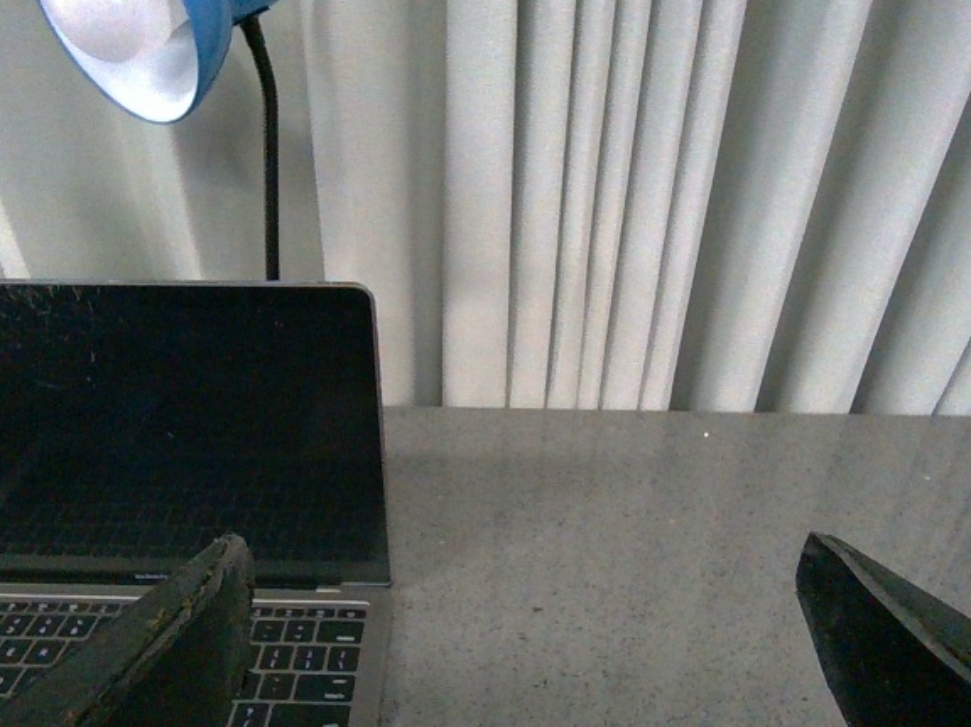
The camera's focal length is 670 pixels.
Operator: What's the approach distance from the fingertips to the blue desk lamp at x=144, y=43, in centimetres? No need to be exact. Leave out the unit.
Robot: 32
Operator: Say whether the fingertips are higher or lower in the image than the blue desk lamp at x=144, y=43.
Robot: lower
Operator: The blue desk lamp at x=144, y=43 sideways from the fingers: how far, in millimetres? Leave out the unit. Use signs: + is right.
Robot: -171
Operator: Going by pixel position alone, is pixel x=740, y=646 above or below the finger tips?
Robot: below
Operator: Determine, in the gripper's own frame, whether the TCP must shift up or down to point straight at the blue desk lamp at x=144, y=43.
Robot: up
